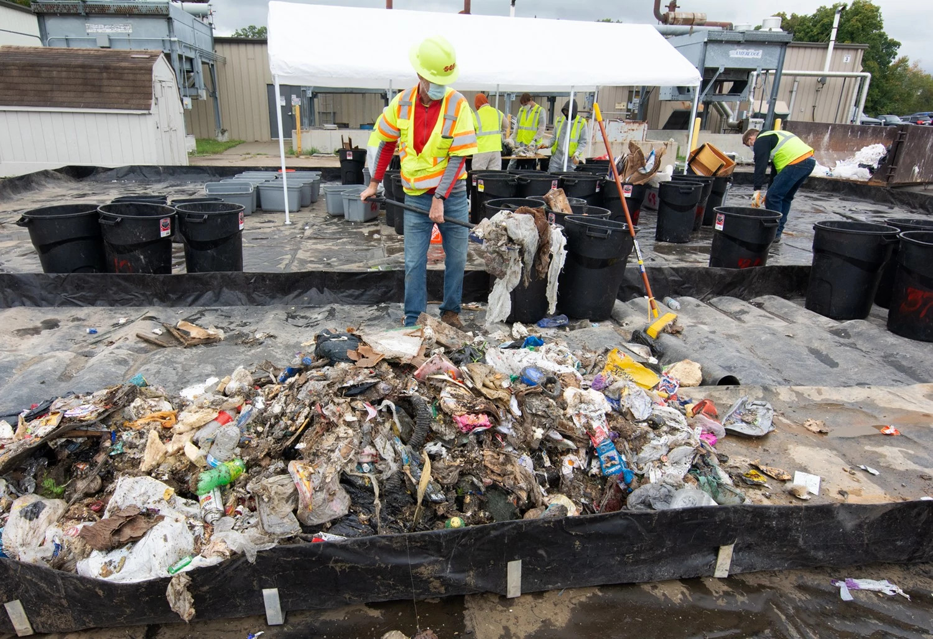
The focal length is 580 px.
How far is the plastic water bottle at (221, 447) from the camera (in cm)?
276.4
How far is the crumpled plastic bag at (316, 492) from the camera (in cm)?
247.9
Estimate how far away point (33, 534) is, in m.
2.395
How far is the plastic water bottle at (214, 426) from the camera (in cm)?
291.6
